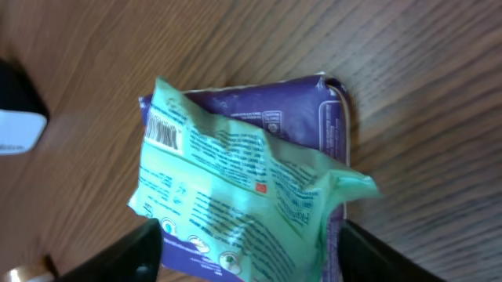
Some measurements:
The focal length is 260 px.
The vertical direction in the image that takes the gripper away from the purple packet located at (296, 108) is down.
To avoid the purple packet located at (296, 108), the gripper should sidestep left.
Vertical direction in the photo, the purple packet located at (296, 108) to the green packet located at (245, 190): down.
